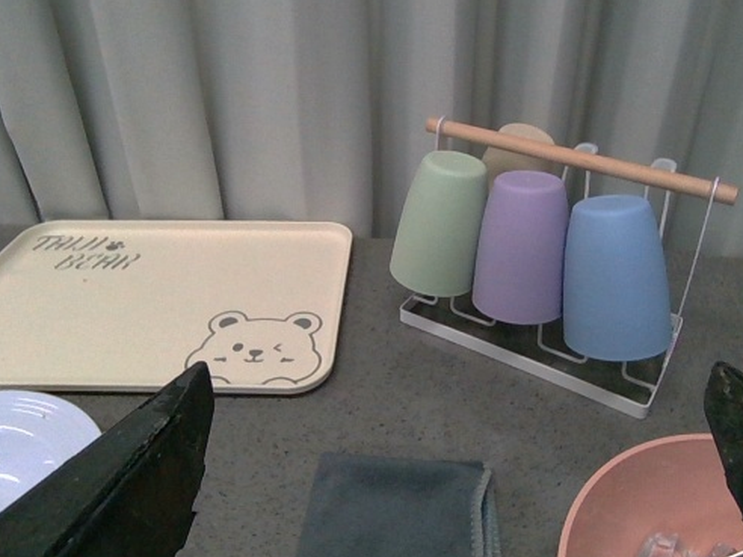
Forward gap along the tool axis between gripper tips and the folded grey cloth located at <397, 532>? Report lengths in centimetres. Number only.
15.6
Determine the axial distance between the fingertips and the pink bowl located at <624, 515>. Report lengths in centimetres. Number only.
12.5
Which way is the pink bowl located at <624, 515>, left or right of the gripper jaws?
right
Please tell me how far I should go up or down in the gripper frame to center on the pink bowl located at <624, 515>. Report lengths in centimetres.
21.2 down
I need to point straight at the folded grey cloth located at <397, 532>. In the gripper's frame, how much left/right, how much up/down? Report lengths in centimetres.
0.8 to the left and 27.2 down
